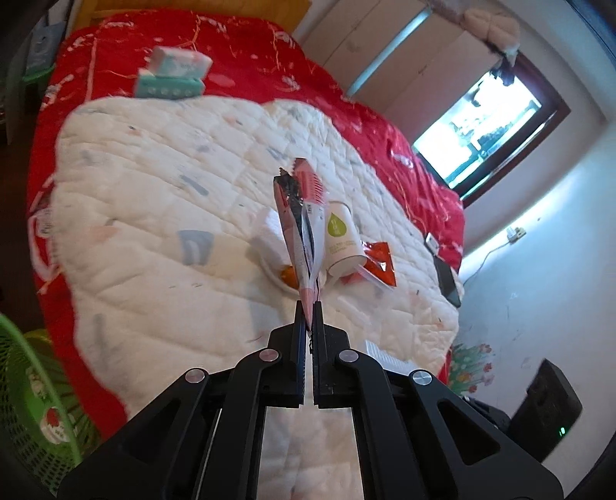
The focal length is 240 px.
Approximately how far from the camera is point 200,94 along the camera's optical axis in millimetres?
394

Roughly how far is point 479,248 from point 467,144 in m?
1.160

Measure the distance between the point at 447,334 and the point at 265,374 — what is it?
431 mm

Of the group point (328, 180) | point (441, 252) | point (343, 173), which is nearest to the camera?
point (328, 180)

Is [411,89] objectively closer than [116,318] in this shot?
No

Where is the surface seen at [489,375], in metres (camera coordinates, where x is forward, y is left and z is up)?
(0.602, -0.672, -0.477)

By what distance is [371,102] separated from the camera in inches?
66.25

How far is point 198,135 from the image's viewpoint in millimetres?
323

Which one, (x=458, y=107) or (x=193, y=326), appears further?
(x=458, y=107)

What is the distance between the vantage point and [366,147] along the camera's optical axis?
34.05 inches

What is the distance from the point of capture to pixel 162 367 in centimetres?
13.9

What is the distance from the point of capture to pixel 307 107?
25.23 inches

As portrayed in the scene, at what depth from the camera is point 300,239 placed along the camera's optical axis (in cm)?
12.5

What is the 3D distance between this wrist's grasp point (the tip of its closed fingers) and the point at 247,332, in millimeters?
99

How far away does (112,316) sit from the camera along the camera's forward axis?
0.447 ft

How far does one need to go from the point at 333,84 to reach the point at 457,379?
171.0 centimetres

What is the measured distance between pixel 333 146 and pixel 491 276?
128.4cm

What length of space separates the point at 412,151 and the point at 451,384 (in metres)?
1.335

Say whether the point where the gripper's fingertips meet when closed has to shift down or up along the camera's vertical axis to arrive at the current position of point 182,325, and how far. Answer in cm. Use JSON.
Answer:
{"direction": "down", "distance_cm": 2.8}

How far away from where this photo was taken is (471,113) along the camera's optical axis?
1.611m

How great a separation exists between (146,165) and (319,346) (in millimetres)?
283

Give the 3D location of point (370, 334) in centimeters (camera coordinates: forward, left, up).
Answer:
(29.6, -8.2, -11.5)

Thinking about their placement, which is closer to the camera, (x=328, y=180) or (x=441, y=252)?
(x=328, y=180)

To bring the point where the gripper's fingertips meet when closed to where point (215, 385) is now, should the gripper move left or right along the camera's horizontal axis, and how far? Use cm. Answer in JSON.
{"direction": "left", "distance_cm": 3.1}

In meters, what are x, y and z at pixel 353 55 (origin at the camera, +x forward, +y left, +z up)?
(1.528, -0.375, 1.664)

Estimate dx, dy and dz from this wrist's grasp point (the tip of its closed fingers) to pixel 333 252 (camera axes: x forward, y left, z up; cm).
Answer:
(15.6, -2.9, 3.0)

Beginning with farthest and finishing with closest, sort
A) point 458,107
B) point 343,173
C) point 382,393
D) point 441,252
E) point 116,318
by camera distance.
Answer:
point 458,107 → point 441,252 → point 343,173 → point 116,318 → point 382,393
